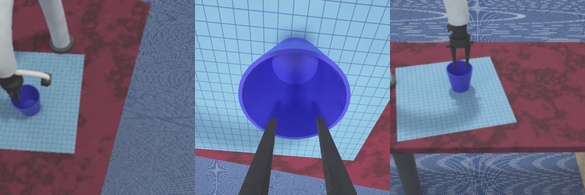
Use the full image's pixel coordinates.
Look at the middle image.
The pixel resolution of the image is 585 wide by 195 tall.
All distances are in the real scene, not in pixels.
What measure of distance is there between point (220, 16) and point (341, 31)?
135 millimetres

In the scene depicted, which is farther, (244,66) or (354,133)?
(354,133)

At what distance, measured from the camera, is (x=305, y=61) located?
18.5 cm

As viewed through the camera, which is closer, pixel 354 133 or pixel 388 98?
pixel 388 98

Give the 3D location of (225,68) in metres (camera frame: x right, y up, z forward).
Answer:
(-0.090, 0.039, 0.198)

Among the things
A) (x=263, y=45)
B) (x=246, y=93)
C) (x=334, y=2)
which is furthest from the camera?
(x=263, y=45)

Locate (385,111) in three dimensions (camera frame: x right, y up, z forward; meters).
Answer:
(0.148, -0.022, 0.234)

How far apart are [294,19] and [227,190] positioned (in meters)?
2.651

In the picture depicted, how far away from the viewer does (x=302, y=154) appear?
1.011 ft

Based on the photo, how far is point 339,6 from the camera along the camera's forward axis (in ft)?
0.503

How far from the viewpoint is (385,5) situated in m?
0.152

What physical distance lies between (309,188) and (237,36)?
2314mm

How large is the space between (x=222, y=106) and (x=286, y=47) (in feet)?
0.593

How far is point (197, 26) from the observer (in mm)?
168

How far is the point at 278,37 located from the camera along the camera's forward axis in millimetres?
173

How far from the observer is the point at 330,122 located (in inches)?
5.44

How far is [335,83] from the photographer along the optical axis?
0.138 meters

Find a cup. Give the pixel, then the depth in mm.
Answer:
[294,89], 196 mm
